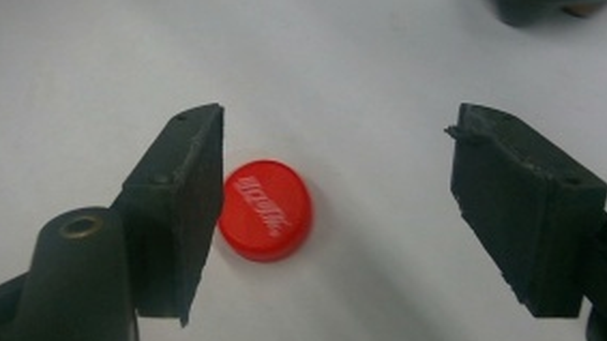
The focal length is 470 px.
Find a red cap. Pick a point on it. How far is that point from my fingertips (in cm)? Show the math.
Where the fingertips would meet: at (334, 138), depth ~ 11.2 cm
Red cap: at (264, 211), depth ~ 14.3 cm
Forward = object depth - fingertip depth = 14.3 - 11.2 = 3.1 cm
Right of the fingertips ~ -1.9 cm
Down from the fingertips ~ 2.4 cm
Straight-line distance = sqrt(forward**2 + right**2 + down**2) = sqrt(3.1**2 + (-1.9)**2 + 2.4**2) = 4.4 cm
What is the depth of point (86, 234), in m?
0.066
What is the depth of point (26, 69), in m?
0.185
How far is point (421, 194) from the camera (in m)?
0.147
